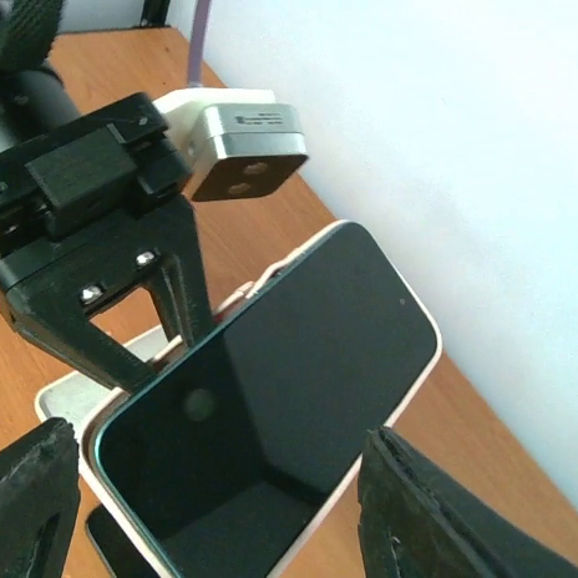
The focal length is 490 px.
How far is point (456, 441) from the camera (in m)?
0.502
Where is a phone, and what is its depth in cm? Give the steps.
Pixel: (293, 379)
Opposite edges: (208, 337), (341, 492)
Apparent size = √((341 − 208)² + (492 − 337)²) = 204 px
Physical size ≈ 7.2 cm
Depth = focal length × physical size / apparent size = 490 × 7.2 / 204 = 17.3 cm
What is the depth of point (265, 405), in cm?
16.7
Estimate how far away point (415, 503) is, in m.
0.066
